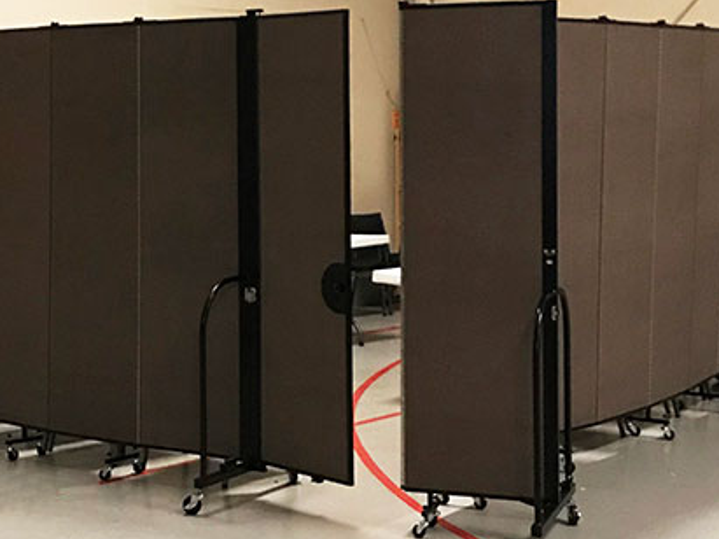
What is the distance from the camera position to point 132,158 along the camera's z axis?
21.2ft

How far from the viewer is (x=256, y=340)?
20.0ft

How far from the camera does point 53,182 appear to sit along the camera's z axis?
6774 millimetres

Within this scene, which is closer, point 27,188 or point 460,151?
point 460,151

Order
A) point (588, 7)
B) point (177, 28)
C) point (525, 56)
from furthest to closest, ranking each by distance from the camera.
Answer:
point (588, 7), point (177, 28), point (525, 56)

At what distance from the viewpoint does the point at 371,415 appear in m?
8.12

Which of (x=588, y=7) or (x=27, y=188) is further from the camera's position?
(x=588, y=7)

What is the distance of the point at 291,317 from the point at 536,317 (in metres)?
1.14

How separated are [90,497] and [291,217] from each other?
1512 millimetres

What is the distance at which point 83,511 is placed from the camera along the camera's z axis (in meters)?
5.95

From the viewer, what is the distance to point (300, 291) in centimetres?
593

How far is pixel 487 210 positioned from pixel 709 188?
2.48m

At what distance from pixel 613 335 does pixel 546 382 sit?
1413 mm

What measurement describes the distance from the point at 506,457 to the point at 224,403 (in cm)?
138

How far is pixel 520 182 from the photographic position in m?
5.34

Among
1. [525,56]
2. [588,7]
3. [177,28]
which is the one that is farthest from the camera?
[588,7]

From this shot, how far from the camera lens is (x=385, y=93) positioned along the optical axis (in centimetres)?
1263

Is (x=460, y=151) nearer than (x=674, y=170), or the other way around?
(x=460, y=151)

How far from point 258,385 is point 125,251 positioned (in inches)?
38.0

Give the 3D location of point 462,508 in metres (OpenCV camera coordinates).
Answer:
(0.43, 1.00, 5.93)

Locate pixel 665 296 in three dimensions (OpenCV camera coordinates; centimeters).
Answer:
(155, 14, 710)

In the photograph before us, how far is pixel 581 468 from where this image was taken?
667cm

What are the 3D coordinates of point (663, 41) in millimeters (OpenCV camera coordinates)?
(1505, -1129, 6925)
